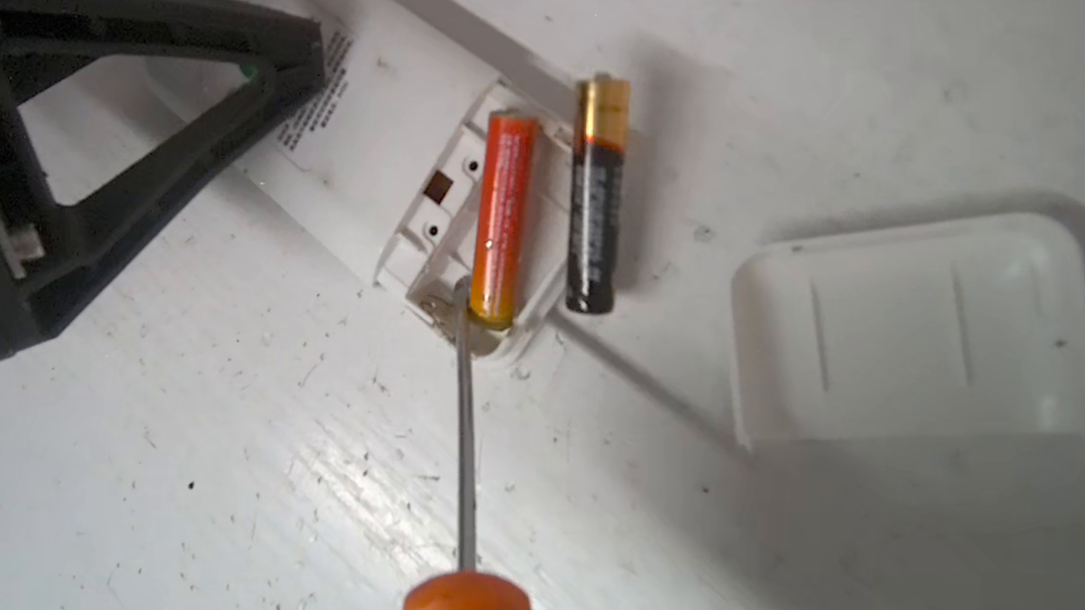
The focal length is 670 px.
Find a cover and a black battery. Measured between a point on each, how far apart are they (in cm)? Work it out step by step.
Cover: pixel (911, 325), depth ≈ 12.3 cm
Black battery: pixel (597, 201), depth ≈ 13.2 cm
Offset across the image ≈ 6.1 cm
Depth offset = 13.2 − 12.3 = 0.9 cm
Total distance = √(offset across the image² + depth offset²) = √(6.1² + 0.9²) = 6.2 cm
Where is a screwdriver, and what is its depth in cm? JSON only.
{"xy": [463, 603], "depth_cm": 8.9}
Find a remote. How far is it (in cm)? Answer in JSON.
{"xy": [395, 129], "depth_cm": 14.8}
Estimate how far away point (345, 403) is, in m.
0.170
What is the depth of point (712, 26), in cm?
14.0
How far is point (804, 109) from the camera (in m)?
0.132
